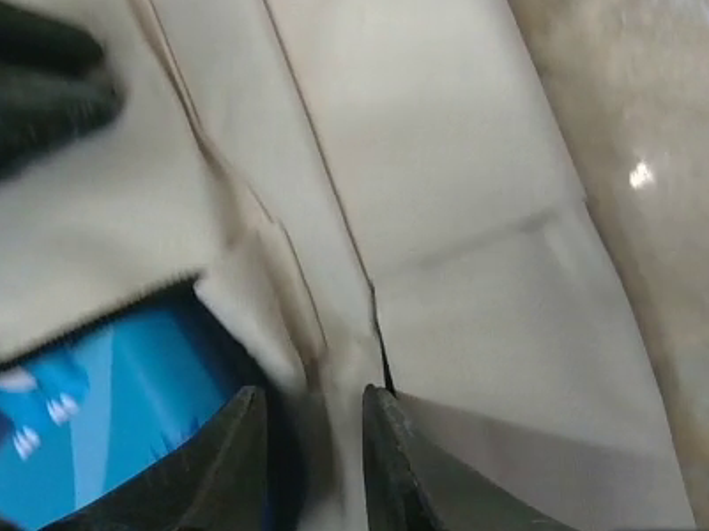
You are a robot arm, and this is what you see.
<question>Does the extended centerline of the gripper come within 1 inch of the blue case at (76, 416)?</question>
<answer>no</answer>
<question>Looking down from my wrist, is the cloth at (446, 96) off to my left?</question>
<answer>no</answer>
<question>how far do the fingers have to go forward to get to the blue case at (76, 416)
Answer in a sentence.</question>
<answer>The remaining forward travel before the fingers are even with the blue case at (76, 416) is 0.4 inches.</answer>
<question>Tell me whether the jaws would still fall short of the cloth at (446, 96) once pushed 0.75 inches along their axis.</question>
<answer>yes</answer>
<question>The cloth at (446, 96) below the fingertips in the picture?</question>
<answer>No.</answer>
